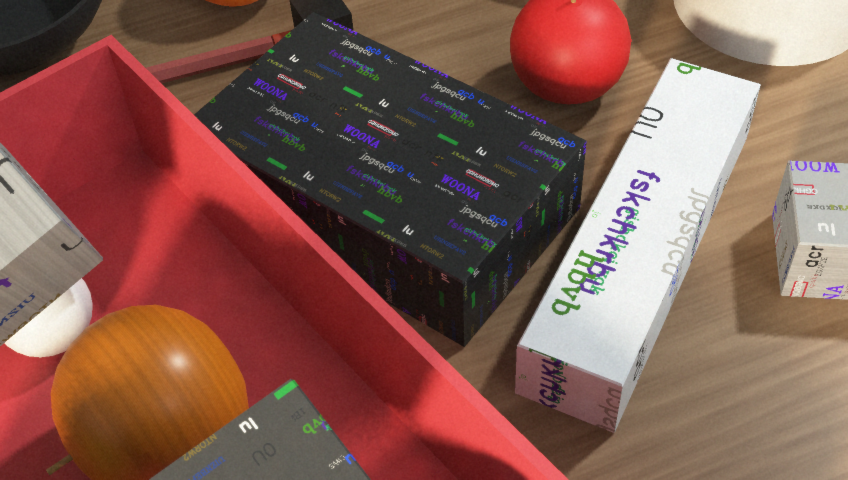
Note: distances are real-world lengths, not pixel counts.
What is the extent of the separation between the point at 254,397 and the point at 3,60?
0.777ft

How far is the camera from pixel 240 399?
445 mm

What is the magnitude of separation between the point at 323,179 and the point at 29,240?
0.459ft

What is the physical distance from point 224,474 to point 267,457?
0.042ft

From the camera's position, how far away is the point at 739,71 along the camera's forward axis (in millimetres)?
617

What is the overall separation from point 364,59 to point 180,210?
0.384 ft

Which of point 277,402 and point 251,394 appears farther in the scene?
point 251,394

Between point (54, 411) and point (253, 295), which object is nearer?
point (54, 411)

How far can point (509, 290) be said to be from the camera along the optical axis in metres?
0.529

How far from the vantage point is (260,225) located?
499mm

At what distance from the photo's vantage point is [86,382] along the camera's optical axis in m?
0.422

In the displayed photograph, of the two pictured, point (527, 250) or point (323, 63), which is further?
point (323, 63)

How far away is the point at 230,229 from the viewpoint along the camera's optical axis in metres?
0.542

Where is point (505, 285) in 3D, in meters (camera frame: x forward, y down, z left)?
(0.522, 0.021, -0.037)

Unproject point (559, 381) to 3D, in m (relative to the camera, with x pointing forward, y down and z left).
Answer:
(0.474, 0.058, -0.056)

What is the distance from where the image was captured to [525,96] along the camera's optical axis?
0.612m

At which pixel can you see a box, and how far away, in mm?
[402, 170], 516 mm

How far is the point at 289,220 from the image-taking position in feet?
1.532
